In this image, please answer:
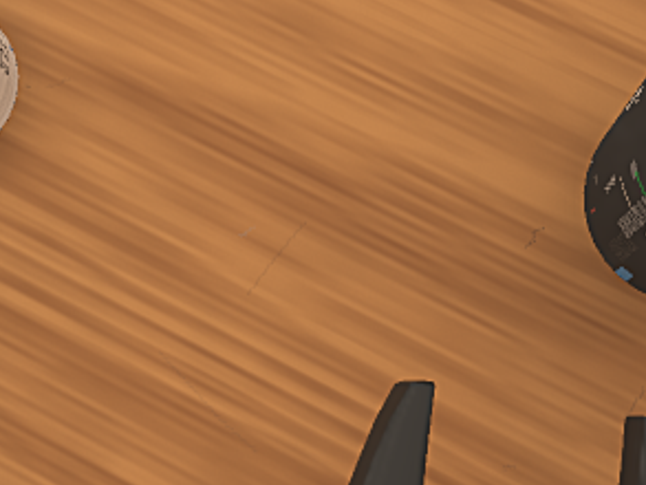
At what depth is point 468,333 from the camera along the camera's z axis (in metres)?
0.460

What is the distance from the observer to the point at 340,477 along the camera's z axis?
453 millimetres

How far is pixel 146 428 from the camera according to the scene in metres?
0.457

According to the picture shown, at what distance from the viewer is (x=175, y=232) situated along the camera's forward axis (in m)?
0.467

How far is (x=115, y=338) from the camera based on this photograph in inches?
18.19
